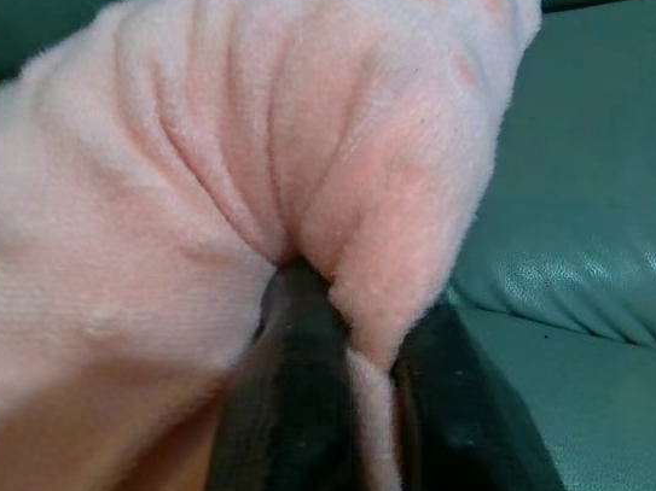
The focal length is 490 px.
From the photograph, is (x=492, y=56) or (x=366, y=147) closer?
(x=366, y=147)

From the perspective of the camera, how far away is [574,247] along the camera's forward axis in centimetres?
29.9

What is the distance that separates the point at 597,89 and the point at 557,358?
21.4 centimetres

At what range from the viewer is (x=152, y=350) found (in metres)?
0.082

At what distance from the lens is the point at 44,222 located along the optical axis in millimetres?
86

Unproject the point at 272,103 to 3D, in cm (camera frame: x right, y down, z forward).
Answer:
(-1.0, -2.5, 8.7)

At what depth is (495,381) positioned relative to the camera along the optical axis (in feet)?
0.204

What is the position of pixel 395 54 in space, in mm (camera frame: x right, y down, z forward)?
(11, -31, 79)

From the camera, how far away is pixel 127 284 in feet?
0.271

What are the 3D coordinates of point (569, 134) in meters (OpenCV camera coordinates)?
(0.167, -0.077, 0.343)

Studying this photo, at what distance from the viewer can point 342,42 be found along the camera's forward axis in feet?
0.271

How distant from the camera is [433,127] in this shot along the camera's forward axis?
7.3 cm

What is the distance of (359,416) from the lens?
6.4 centimetres

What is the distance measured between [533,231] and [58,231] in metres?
0.282

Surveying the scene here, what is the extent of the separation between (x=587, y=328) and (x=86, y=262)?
278 mm

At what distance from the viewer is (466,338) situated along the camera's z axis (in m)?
0.066

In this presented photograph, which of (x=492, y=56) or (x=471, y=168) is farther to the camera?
(x=492, y=56)

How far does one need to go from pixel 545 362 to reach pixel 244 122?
23.6cm

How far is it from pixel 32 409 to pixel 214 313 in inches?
1.34

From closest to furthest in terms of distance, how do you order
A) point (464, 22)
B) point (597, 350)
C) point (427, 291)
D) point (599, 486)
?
point (427, 291), point (464, 22), point (599, 486), point (597, 350)

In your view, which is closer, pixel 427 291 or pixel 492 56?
pixel 427 291

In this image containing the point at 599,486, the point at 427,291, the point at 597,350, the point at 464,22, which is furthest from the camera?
the point at 597,350
